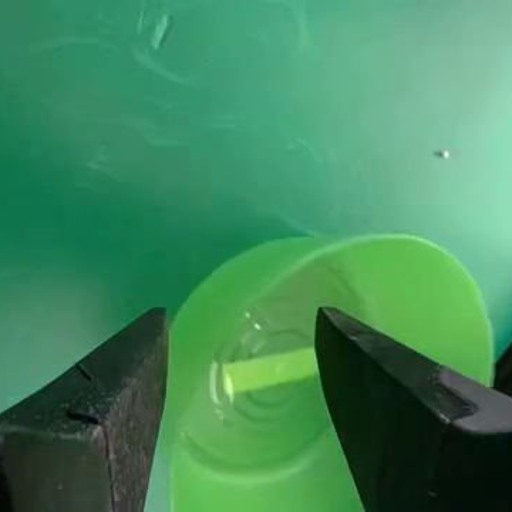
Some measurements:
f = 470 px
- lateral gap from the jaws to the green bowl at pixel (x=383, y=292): Right by 2.1 inches
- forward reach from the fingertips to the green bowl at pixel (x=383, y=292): 2.4 inches
